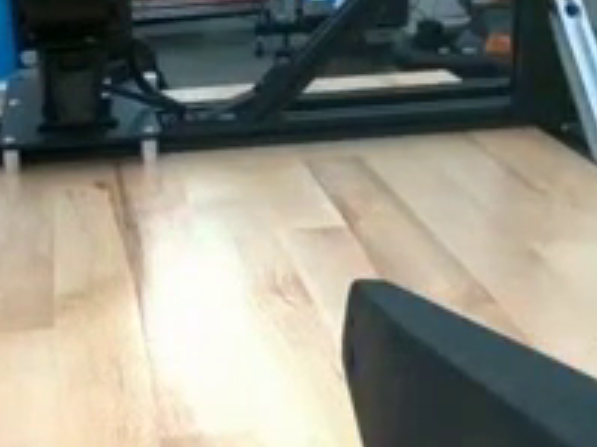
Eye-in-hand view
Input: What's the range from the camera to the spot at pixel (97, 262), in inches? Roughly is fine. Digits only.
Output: 23
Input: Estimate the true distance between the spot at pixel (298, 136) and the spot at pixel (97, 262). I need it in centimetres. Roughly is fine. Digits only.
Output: 25
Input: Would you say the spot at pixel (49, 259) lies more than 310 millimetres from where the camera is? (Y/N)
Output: Y.
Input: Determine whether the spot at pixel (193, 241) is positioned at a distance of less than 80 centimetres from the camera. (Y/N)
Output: Y.
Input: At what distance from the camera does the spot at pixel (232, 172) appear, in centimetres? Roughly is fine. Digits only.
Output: 72
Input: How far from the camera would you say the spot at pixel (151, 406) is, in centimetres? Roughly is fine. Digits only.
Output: 44
